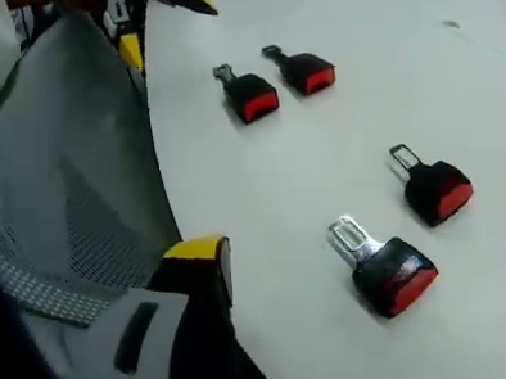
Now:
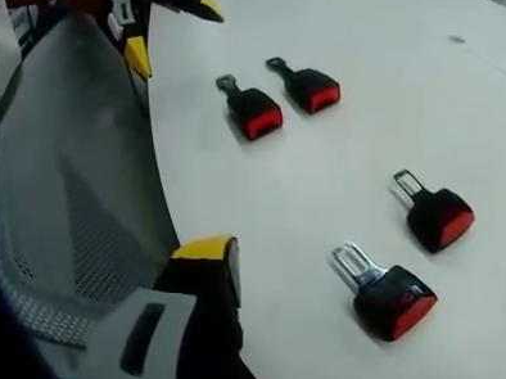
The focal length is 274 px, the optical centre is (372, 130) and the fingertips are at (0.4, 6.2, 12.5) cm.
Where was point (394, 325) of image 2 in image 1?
[394, 301]
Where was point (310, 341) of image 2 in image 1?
[306, 319]
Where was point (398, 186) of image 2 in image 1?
[394, 160]
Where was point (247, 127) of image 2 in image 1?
[243, 111]
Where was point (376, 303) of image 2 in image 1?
[375, 278]
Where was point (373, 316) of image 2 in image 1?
[371, 292]
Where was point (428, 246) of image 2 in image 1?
[426, 218]
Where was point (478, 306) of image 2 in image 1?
[480, 280]
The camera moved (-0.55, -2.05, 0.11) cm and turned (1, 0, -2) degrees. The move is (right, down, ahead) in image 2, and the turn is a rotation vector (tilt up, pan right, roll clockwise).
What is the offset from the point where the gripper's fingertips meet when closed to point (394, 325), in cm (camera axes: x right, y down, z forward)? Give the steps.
Match in image 1: (394, 301)
Lens distortion: too large to triangulate
Estimated depth: about 16.2 cm
Right of the camera: about 1.6 cm
Down from the camera: about 14.3 cm
From the fingertips = (right, down, depth) - fingertips = (1.6, 14.3, 16.2) - (0.4, 6.2, 12.5) = (1.2, 8.1, 3.7) cm
Would the fingertips close on that exact spot? no
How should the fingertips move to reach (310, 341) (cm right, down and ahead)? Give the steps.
Match in image 1: (306, 319)
Lens distortion: too large to triangulate
Estimated depth: about 15.9 cm
Right of the camera: about -4.8 cm
Down from the camera: about 16.2 cm
From the fingertips = (right, down, depth) - fingertips = (-4.8, 16.2, 15.9) - (0.4, 6.2, 12.5) = (-5.2, 10.0, 3.4) cm
Would the fingertips close on that exact spot? no
